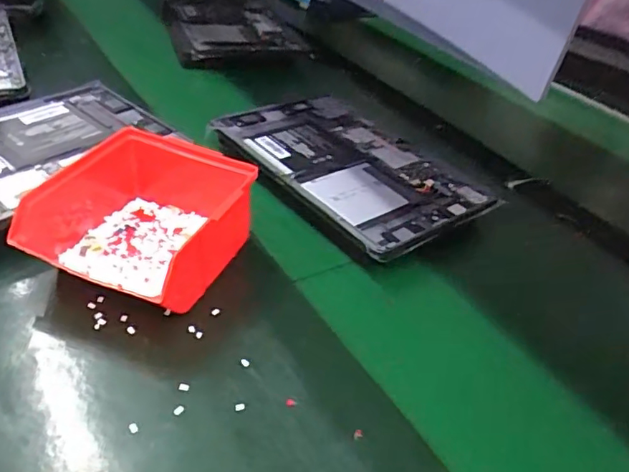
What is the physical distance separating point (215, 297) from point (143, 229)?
0.301 feet

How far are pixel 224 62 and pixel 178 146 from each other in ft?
1.251

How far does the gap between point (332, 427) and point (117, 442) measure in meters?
0.121

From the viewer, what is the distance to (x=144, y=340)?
36.0cm

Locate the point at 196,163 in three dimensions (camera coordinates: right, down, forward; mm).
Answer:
(-93, -57, 434)

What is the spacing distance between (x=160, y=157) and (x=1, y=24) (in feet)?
1.375

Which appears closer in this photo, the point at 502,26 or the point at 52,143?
the point at 52,143

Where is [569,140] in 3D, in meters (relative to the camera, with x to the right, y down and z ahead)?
(0.471, -0.176, 1.012)

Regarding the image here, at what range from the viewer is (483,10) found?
1.095 meters

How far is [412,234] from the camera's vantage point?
18.12 inches

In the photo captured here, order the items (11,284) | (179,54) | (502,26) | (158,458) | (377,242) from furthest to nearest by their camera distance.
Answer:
(502,26) → (179,54) → (377,242) → (11,284) → (158,458)

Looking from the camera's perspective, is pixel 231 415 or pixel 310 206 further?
pixel 310 206

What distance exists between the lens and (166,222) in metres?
0.453

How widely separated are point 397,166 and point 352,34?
0.513 m

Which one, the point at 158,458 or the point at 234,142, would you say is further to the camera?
the point at 234,142

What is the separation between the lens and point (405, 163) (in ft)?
1.868

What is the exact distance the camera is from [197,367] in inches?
13.54

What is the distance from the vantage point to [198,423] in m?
0.316

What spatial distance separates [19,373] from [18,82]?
363 mm

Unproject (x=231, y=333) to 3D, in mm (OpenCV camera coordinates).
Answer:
(-56, 66, 370)

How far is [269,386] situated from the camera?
1.111ft

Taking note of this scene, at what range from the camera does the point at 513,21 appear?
1.145 m

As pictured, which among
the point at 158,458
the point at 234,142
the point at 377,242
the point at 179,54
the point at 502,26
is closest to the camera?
the point at 158,458
